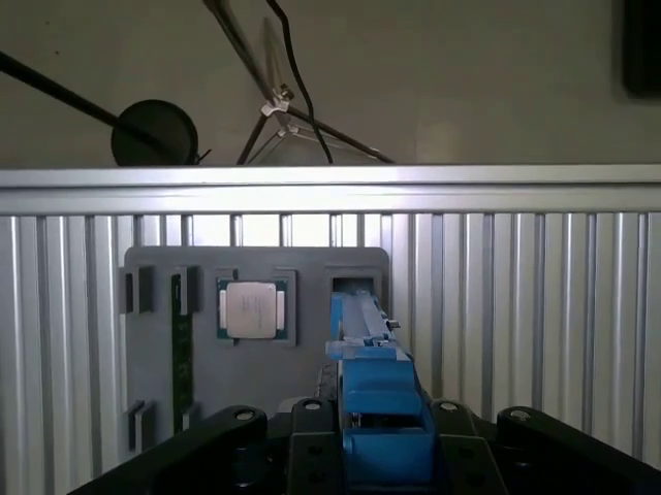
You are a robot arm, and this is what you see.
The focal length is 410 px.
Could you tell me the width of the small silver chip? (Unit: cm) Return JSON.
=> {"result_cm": 3.8}
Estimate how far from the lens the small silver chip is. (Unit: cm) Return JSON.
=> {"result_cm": 30.2}
